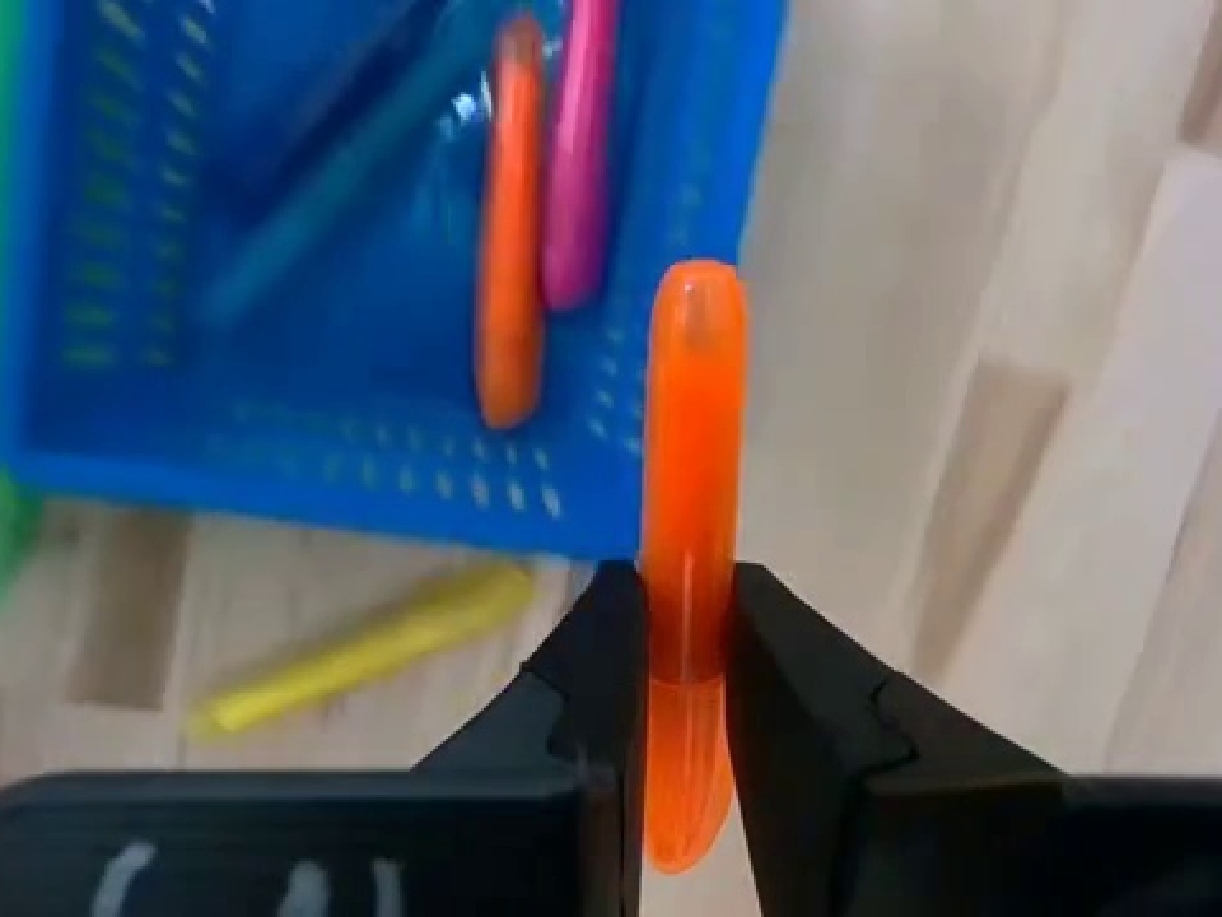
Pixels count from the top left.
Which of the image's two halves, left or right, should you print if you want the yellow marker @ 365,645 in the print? left
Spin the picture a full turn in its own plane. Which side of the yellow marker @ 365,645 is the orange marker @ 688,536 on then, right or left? right
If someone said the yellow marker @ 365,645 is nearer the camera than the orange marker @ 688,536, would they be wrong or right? wrong
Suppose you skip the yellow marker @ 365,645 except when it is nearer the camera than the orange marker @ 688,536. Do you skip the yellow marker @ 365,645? yes
